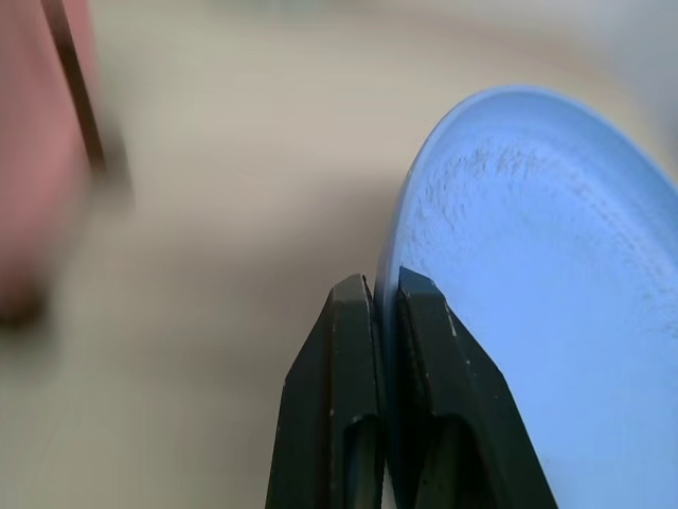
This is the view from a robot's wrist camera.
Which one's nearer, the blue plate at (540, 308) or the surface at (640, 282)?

The blue plate at (540, 308) is closer.

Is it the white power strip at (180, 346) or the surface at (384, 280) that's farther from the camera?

I can't answer that: there isn't a white power strip in the photo.

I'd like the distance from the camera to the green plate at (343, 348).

I can't see the green plate here.

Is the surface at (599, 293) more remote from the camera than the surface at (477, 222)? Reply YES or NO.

YES

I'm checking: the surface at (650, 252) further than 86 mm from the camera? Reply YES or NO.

YES

